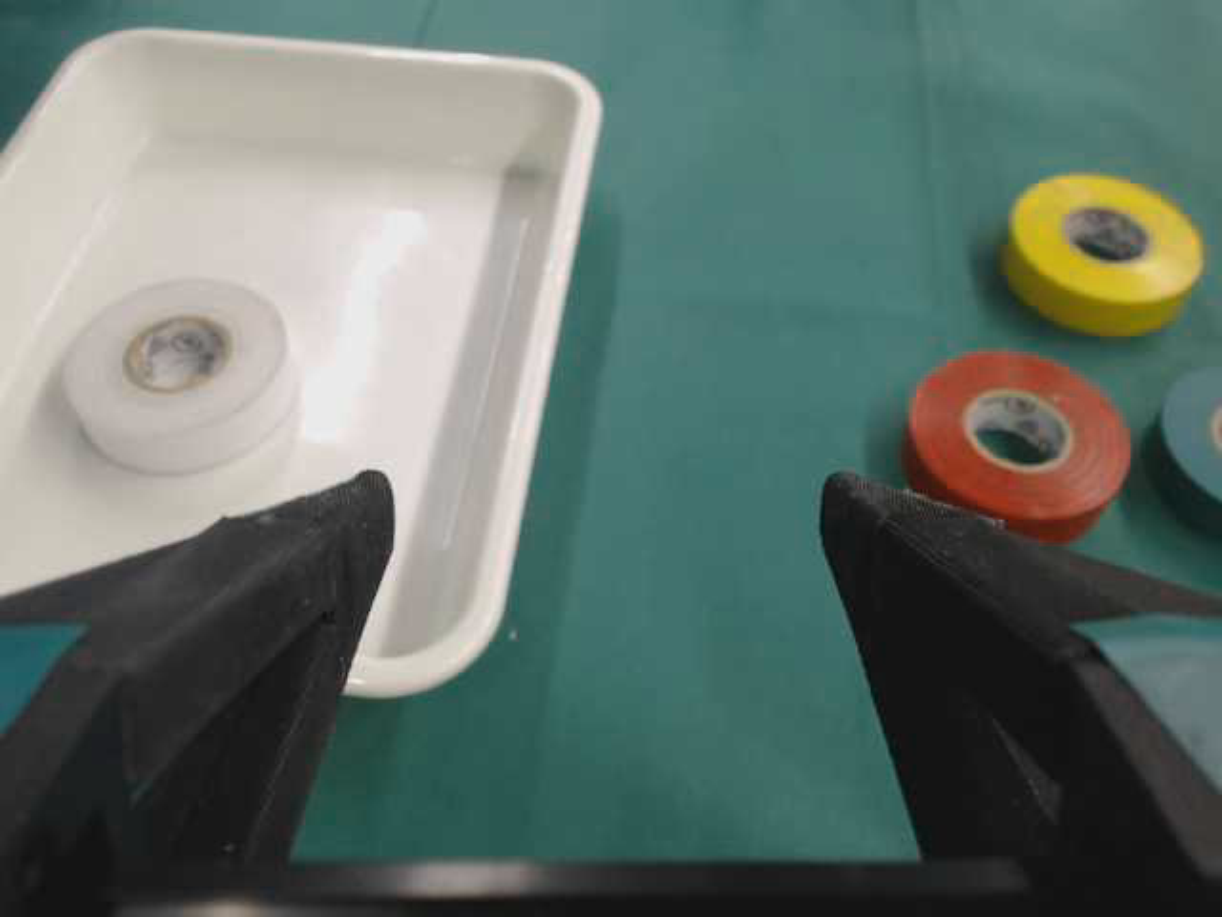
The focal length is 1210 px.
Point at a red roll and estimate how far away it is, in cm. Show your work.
Pixel: (1016, 440)
Opposite edges: (914, 398), (1122, 480)
Apparent size = sqrt((1122 - 914)**2 + (480 - 398)**2) = 224 px
Physical size ~ 7.3 cm
Distance from the camera = focal length * physical size / apparent size = 1210 * 7.3 / 224 = 39.4 cm
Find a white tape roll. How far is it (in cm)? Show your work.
Pixel: (180, 377)
Opposite edges: (70, 402), (289, 350)
Apparent size = sqrt((289 - 70)**2 + (402 - 350)**2) = 225 px
Physical size ~ 7.5 cm
Distance from the camera = focal length * physical size / apparent size = 1210 * 7.5 / 225 = 40.3 cm
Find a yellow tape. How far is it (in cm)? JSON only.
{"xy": [1104, 258], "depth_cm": 50.3}
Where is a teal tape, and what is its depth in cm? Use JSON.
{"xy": [1186, 444], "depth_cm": 41.7}
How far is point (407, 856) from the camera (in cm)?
34.1
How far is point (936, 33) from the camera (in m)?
0.60
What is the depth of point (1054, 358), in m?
0.47
